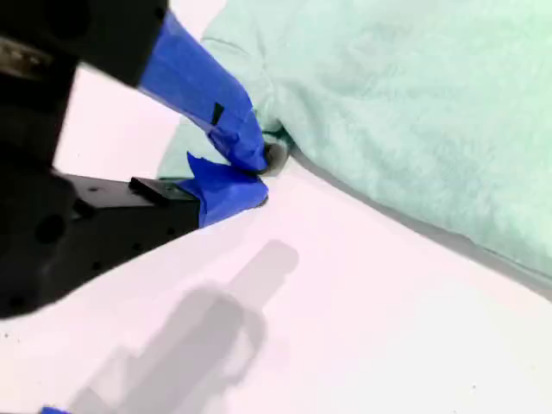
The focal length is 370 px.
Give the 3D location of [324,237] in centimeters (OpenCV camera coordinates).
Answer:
(1.4, 1.9, 17.0)

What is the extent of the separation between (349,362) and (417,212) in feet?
0.229

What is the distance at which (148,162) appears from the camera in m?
0.230

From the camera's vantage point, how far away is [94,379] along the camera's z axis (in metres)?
0.160

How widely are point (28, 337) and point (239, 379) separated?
4.28 inches

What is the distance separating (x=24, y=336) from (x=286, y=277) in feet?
0.423

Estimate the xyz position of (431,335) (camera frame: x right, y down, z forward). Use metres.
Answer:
(0.049, 0.054, 0.136)

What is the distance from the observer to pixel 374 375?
0.134 metres

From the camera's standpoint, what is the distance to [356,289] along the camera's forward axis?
6.01 inches

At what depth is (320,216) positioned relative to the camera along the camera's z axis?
0.177 m

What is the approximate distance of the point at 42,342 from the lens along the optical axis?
0.175 m

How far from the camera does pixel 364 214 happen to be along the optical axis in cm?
17.2

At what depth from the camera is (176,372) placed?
6.02 inches

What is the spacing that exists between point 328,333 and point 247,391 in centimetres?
3.8

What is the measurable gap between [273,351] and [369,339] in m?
0.038

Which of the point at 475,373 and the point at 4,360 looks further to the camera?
the point at 4,360

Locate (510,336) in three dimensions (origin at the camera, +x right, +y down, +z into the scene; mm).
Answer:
(73, 52, 130)

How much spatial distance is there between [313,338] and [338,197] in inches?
2.80

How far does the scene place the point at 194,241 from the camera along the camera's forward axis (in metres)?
0.186
